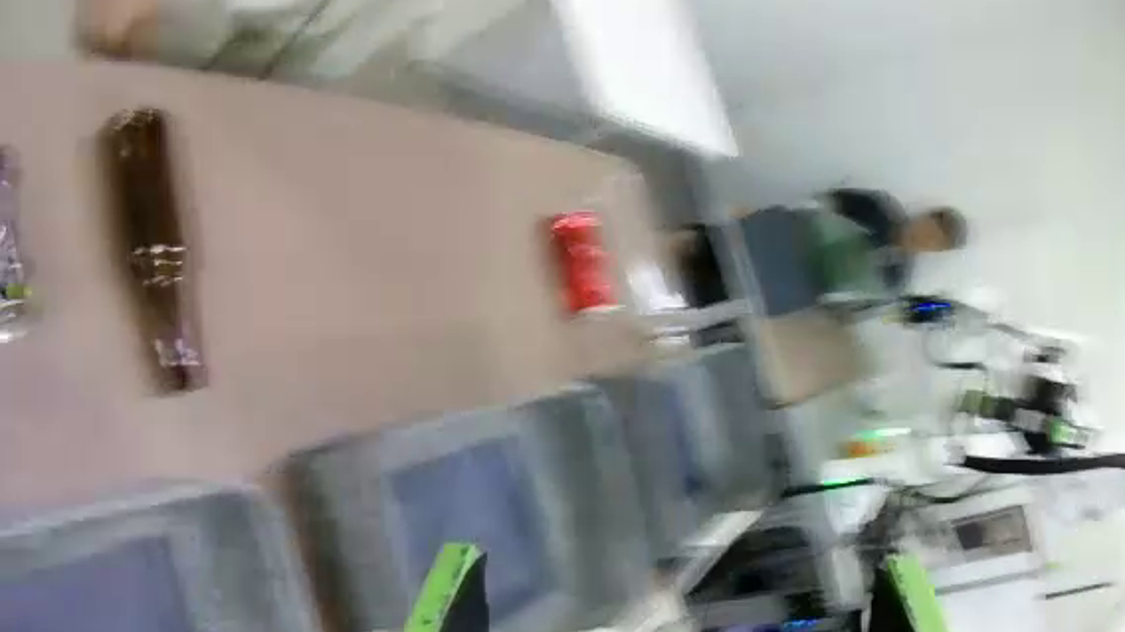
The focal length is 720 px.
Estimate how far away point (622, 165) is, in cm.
108.6
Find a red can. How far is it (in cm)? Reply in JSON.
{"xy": [575, 230], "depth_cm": 83.4}
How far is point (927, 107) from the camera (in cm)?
321.9
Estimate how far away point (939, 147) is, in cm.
323.2
